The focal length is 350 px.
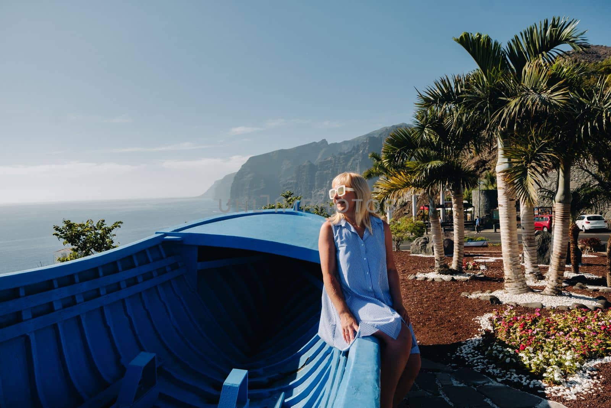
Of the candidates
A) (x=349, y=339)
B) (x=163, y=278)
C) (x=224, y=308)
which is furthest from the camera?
(x=224, y=308)

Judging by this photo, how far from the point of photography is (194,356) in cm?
404

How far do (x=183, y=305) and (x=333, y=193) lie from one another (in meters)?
2.97

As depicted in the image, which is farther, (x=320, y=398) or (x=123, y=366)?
(x=123, y=366)

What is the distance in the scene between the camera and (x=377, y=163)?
2705 centimetres

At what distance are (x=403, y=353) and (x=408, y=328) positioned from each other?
0.56 ft

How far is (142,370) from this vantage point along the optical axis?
2.76m

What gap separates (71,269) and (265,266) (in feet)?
11.4

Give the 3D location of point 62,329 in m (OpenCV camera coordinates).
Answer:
(-2.09, 1.08, 3.02)

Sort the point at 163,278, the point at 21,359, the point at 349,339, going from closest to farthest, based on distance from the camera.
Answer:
the point at 349,339, the point at 21,359, the point at 163,278

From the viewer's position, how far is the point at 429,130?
10.4 meters

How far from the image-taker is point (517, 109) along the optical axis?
708cm

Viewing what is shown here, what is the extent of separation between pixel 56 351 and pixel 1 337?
0.49m

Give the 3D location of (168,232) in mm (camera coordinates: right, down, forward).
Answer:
(-1910, 400, 4898)

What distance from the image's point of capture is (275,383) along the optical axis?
371 cm

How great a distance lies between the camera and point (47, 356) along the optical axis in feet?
9.41

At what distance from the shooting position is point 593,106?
6.54m

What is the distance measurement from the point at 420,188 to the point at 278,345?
704 cm

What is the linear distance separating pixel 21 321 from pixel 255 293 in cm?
348

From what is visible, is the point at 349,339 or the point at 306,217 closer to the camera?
the point at 349,339

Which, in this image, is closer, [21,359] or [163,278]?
[21,359]

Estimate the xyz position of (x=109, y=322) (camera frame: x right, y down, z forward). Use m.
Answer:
(-1.93, 1.16, 3.46)

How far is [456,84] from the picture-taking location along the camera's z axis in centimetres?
962
